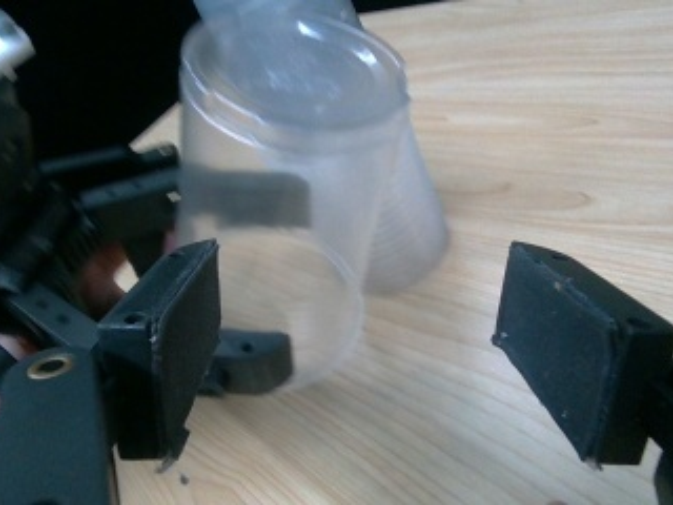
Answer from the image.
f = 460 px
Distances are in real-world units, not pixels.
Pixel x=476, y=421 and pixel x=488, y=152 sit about 0.174m from each other.
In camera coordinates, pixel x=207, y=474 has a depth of 0.217m.
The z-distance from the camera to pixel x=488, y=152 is 0.294m.
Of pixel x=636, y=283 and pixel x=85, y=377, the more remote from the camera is pixel x=636, y=283.
